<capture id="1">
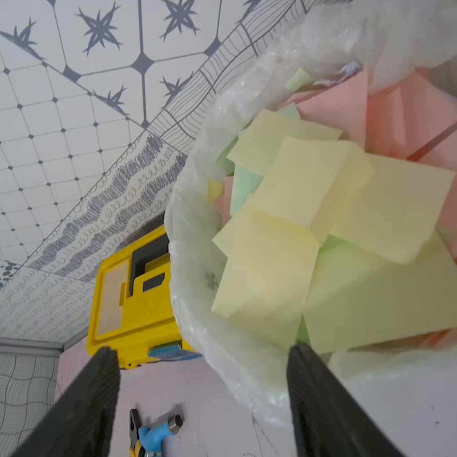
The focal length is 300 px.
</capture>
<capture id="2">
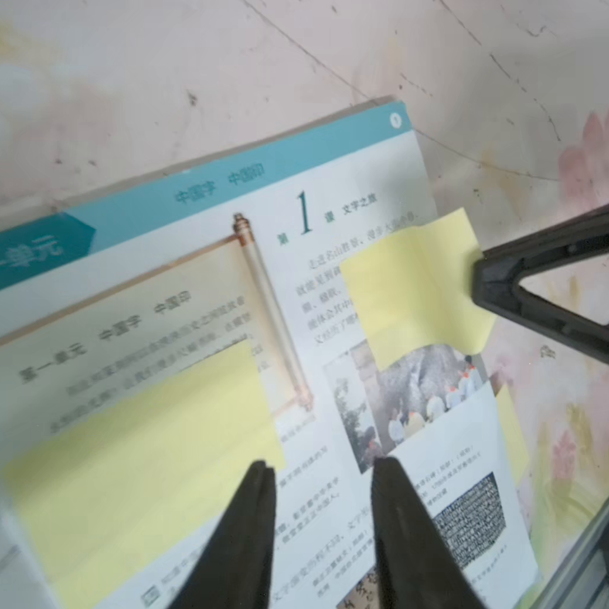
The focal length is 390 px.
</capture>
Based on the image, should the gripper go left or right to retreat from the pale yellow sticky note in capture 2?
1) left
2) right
2)
